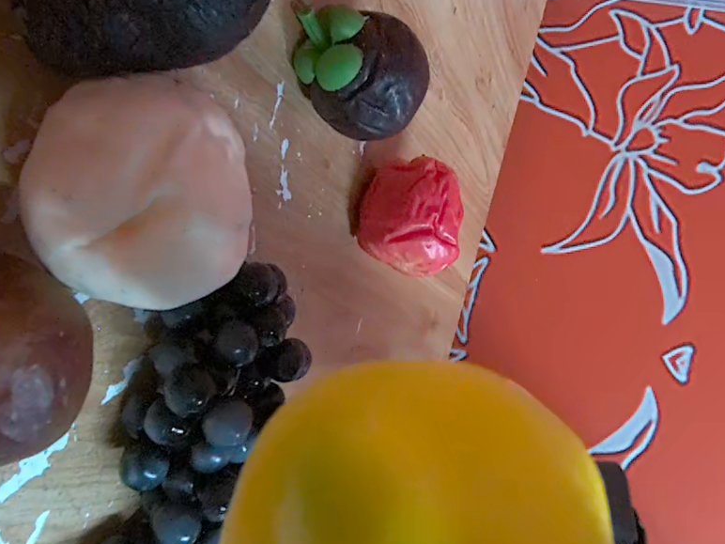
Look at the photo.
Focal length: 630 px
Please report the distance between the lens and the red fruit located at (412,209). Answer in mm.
394 mm

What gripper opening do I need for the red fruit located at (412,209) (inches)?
2.7 in

